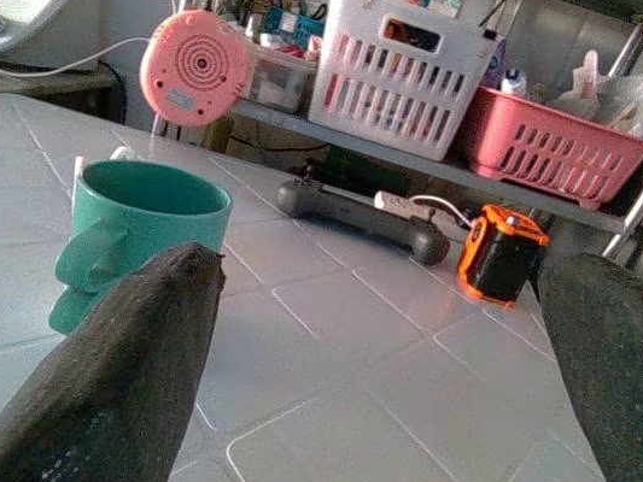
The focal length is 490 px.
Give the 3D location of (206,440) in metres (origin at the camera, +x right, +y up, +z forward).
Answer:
(-0.058, -0.101, 0.249)

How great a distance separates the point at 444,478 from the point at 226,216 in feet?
0.634

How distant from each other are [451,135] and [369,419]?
0.530 m

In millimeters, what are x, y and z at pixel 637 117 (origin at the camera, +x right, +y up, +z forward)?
(487, 191, 737)

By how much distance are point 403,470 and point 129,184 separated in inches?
9.05

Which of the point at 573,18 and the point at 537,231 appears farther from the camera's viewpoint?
the point at 573,18

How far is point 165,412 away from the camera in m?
0.073

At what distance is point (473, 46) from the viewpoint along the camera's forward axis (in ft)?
2.179

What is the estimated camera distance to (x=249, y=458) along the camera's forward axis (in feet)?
0.812

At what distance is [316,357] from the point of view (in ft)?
1.131

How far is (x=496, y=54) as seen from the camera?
0.750m

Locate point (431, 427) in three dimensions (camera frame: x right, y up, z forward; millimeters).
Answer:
(71, -120, 313)

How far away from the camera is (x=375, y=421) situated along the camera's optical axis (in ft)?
0.993

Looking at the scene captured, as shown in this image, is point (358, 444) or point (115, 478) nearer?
point (115, 478)

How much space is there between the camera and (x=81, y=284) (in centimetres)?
22.3

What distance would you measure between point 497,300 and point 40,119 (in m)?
0.621

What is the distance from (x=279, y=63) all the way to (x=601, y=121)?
528 millimetres

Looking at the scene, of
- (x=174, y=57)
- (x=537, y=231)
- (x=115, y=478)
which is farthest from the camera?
(x=174, y=57)

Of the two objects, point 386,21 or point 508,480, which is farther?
point 386,21

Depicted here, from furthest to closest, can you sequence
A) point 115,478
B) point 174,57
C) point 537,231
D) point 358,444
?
point 174,57 > point 537,231 > point 358,444 > point 115,478

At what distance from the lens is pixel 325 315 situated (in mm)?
401

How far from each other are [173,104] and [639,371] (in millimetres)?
681

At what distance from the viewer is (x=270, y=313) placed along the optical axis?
0.376 meters
